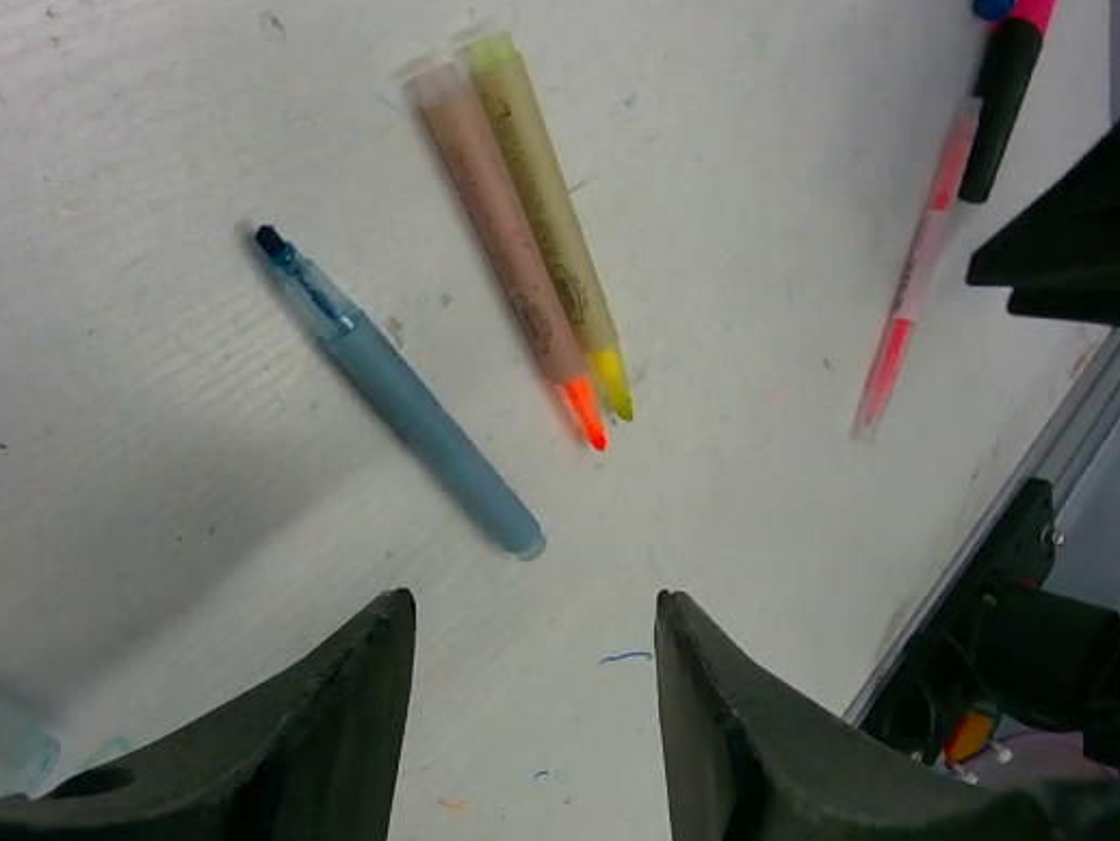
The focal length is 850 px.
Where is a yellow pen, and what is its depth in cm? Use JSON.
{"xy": [497, 66], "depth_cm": 19.7}
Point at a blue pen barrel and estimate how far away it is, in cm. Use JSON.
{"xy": [399, 397], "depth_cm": 19.1}
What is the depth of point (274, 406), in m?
0.177
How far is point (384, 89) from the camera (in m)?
0.181
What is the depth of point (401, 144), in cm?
18.6
